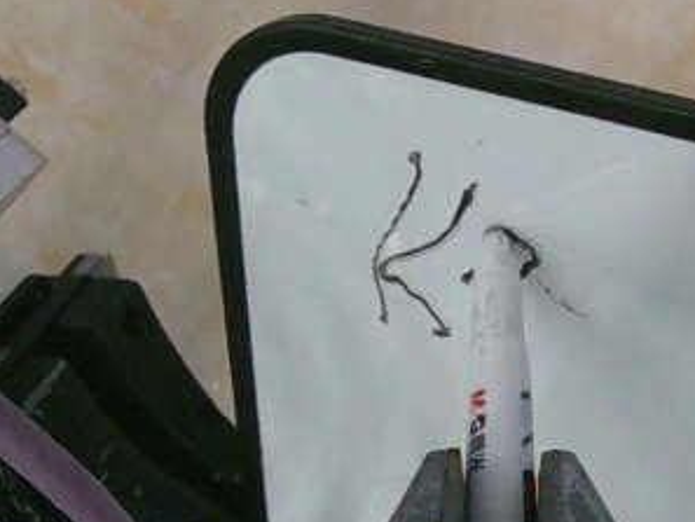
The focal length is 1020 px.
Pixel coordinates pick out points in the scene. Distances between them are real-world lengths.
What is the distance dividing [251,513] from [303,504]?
1.8cm

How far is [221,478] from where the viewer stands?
27.2 cm

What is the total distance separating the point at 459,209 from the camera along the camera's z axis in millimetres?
186

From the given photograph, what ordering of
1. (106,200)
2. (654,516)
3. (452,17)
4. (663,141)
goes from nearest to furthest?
(663,141) < (654,516) < (452,17) < (106,200)

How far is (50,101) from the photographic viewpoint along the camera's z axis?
457mm

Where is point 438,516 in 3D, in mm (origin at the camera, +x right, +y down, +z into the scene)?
(10, 27, 105)

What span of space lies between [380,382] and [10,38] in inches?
12.33

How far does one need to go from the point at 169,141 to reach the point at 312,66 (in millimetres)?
263

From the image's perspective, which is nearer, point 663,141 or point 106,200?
point 663,141

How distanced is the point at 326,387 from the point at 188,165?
0.22m

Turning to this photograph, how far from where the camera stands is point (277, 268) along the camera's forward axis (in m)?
0.21

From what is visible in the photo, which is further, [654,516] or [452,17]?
[452,17]

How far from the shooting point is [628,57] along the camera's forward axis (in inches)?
15.25

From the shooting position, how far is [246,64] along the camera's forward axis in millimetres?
191

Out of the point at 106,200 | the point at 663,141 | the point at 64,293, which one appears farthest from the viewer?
the point at 106,200

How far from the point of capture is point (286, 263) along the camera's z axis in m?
0.21

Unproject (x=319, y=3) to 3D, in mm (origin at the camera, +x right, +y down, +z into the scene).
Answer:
(-9, -104, 430)

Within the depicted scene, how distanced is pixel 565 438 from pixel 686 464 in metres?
0.03

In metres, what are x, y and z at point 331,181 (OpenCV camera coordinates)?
(-0.002, -0.015, 0.197)

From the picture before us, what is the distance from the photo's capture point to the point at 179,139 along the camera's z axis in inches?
17.19

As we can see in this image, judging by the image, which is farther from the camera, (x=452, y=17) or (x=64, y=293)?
(x=452, y=17)

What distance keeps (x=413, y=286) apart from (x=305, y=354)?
0.04 meters

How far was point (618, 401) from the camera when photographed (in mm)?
185
